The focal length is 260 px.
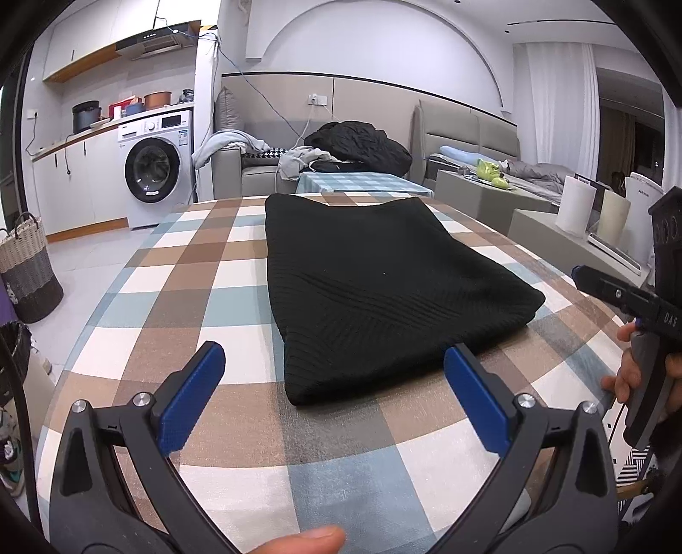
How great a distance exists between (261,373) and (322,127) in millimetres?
2343

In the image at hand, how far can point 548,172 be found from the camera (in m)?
2.137

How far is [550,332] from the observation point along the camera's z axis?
0.773ft

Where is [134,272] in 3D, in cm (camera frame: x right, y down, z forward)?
(-28.3, 0.4, 30.0)

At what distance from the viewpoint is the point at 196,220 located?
19.45 inches

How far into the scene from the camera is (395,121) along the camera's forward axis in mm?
2469

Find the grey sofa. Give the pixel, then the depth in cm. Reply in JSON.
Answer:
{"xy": [252, 170], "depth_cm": 176.9}

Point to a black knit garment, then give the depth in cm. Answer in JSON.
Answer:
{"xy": [375, 281], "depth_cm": 28.9}

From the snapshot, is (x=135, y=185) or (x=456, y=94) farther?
(x=456, y=94)

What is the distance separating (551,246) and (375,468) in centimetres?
57.7

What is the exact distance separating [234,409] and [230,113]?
211.0 centimetres

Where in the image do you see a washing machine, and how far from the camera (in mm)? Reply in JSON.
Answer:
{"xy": [156, 168], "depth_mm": 1758}

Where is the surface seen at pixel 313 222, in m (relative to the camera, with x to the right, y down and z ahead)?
(-0.032, -0.079, 0.430)

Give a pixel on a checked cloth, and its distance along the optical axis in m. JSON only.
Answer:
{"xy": [178, 272], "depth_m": 0.311}

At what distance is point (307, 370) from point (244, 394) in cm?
5.2

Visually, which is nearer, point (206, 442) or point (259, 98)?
point (206, 442)

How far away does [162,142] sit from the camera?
152.8cm

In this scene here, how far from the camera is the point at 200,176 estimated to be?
70.90 inches

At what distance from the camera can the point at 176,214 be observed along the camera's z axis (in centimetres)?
53.9

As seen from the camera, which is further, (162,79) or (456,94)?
(456,94)

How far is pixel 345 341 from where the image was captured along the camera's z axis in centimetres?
20.8
